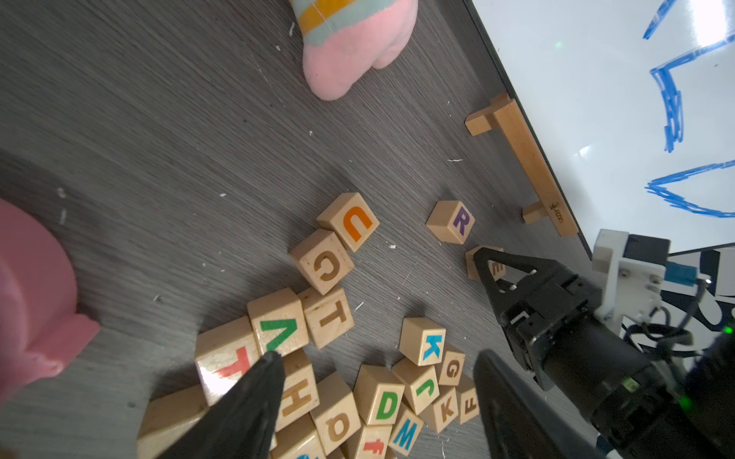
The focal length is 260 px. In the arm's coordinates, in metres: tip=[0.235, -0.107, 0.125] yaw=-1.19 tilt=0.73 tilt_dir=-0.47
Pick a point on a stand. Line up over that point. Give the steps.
Stand: at (528, 162)
Where the gripper would land: (301, 305)
Offset right in the image ≈ 0.230 m
Offset up in the image ≈ 0.105 m
Image right, in the arm's axes = (cos(yaw), sin(yaw)) = (cos(-1.19), sin(-1.19)) = (0.372, -0.928)
Image up, in the arm's axes = (-sin(yaw), cos(yaw)) = (0.928, 0.372)
Move = offset right × image right + offset up × image up = 0.230 × (0.372, -0.928) + 0.105 × (0.928, 0.372) = (0.183, -0.174) m
New position = tip + move = (0.235, -0.107) + (0.183, -0.174) = (0.418, -0.281) m
Distance to move = √(0.183² + (-0.174)²) = 0.253 m
Lined up already (within 0.02 m)? 0.253 ≥ 0.02, so no
